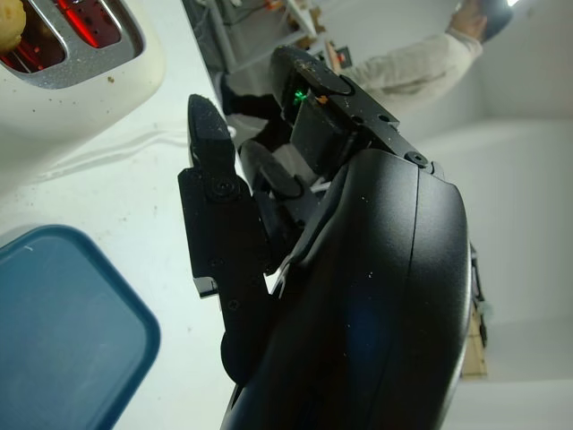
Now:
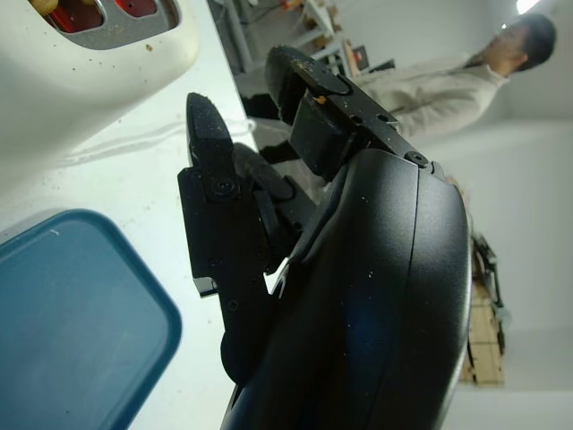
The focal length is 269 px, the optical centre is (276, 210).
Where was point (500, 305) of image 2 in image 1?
[482, 299]
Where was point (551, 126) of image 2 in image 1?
[528, 125]
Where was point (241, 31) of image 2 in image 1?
[224, 32]
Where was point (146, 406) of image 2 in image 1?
[125, 415]
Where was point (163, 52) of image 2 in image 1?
[125, 82]
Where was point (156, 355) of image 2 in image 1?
[134, 364]
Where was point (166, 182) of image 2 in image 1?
[143, 192]
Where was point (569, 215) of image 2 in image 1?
[546, 211]
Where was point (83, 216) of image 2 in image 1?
[57, 231]
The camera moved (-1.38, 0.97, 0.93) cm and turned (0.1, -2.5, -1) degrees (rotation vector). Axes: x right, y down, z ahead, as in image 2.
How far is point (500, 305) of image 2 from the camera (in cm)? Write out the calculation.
Match in image 1: (482, 299)
Lens distortion: small
Without the rotation = (482, 299) rotated by (-0.1, 2.5, 1) degrees = (500, 307)
Shift in y = 307 - 305 = 2 px, too small to triangulate
Depth by eye ~ 265.7 cm
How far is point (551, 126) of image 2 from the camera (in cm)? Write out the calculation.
Match in image 1: (528, 125)
Lens distortion: too large to triangulate
Depth by eye ~ 258.0 cm
